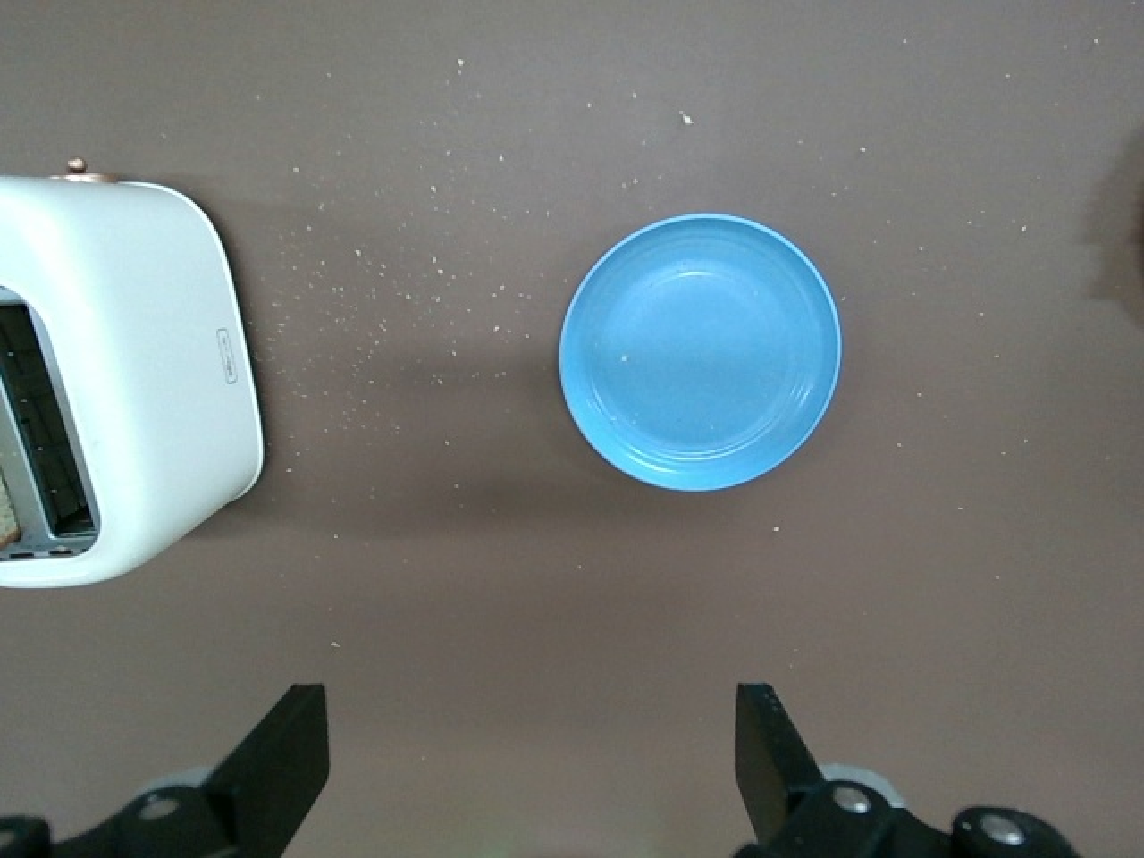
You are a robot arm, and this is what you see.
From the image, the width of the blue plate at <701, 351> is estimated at 19.9cm.
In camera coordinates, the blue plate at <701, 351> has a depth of 50.2cm.
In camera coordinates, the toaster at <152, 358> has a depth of 39.0cm.
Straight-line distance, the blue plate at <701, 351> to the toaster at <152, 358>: 35.0cm.
